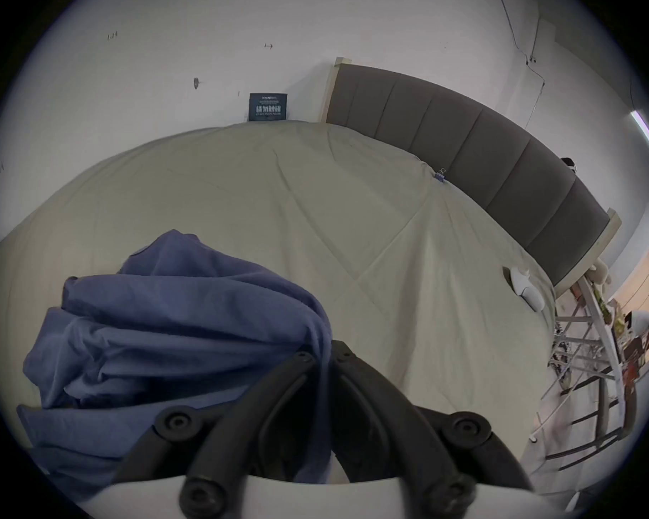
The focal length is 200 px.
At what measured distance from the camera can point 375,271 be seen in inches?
9.43

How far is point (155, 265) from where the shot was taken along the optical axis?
128mm

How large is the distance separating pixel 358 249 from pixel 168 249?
21.3 cm

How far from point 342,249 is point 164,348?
213 millimetres

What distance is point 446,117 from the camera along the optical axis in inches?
16.84

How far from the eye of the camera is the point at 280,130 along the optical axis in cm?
56.0

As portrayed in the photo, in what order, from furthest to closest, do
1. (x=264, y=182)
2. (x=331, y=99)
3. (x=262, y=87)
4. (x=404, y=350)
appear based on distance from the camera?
(x=331, y=99)
(x=262, y=87)
(x=264, y=182)
(x=404, y=350)

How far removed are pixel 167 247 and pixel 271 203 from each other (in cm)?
17.4

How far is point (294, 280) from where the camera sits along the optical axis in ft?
0.681

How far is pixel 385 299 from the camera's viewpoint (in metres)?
0.215

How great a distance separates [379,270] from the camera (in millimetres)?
242

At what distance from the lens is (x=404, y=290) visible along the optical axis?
0.752 ft

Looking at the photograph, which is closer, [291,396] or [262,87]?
[291,396]

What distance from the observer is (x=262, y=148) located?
1.401 feet

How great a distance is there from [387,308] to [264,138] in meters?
0.533

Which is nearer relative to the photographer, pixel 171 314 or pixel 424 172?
pixel 171 314

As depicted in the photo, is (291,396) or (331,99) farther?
(331,99)

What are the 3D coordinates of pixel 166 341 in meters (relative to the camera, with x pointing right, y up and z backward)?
(-0.105, -0.054, -0.100)

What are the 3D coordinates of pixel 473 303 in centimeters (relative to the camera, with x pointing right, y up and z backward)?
(22.0, -6.5, -24.0)

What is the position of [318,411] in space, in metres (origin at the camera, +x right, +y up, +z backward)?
(-0.003, -0.076, -0.082)

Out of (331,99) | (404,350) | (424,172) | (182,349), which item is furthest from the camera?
(331,99)

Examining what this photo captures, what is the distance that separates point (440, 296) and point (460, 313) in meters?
0.039

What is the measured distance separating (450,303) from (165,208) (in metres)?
0.427
